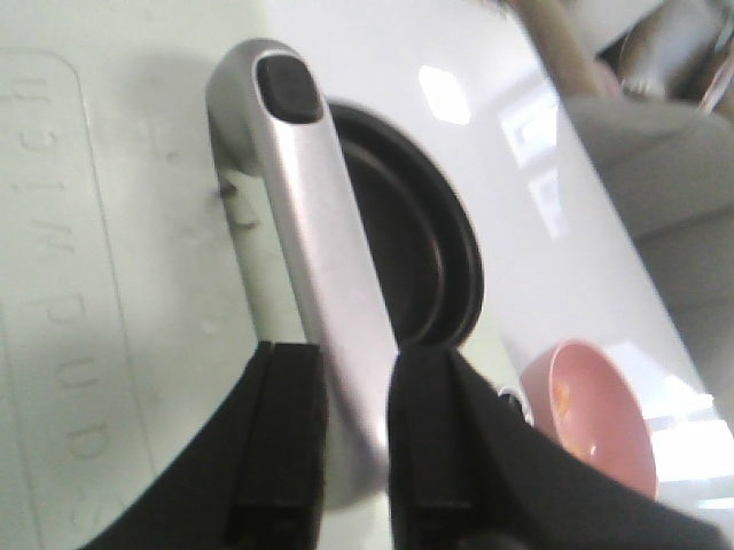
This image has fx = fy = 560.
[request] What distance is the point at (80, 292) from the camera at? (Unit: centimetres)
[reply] Looks like 15.8 centimetres.
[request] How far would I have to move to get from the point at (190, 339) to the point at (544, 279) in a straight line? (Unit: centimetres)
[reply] Just about 48.2 centimetres.
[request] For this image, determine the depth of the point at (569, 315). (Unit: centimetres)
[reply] I'd say 59.2 centimetres.
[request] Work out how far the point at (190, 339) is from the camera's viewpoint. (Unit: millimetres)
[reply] 170 millimetres from the camera.
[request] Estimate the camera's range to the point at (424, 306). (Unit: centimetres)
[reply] About 34.3 centimetres from the camera.
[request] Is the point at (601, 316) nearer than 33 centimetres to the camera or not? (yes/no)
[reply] no
